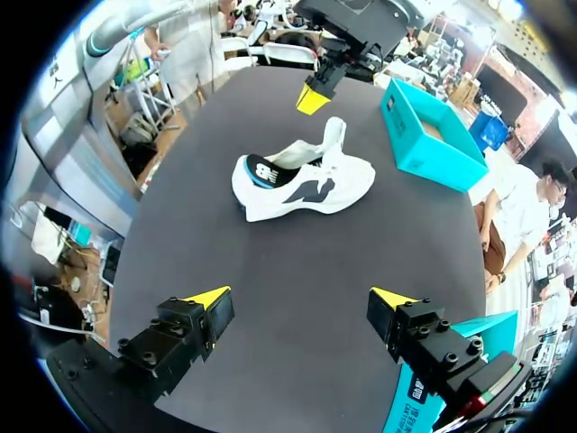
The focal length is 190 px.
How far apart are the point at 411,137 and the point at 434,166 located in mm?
108

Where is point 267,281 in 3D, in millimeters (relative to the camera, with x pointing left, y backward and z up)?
(58, -314, -104)

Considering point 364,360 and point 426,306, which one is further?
point 364,360

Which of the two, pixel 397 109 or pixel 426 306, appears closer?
pixel 426 306

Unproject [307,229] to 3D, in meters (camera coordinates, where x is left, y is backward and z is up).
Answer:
(-0.014, -0.362, -0.015)

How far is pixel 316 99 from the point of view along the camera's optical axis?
0.20 m

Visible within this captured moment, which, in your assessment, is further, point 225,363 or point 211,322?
point 225,363

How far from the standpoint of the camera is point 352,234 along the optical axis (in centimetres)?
36.6

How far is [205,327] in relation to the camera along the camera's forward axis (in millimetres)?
67

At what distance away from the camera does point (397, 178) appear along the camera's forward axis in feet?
1.46

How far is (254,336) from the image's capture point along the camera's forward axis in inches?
10.67

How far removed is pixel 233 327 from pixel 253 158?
0.28 m

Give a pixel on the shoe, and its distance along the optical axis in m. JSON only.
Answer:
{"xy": [306, 189], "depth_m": 0.315}

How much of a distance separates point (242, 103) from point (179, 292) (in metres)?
0.58

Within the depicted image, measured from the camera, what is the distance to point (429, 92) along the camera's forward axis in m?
2.56

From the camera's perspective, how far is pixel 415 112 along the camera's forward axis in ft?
1.92

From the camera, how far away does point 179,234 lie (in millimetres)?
329

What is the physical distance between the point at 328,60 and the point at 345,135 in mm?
349
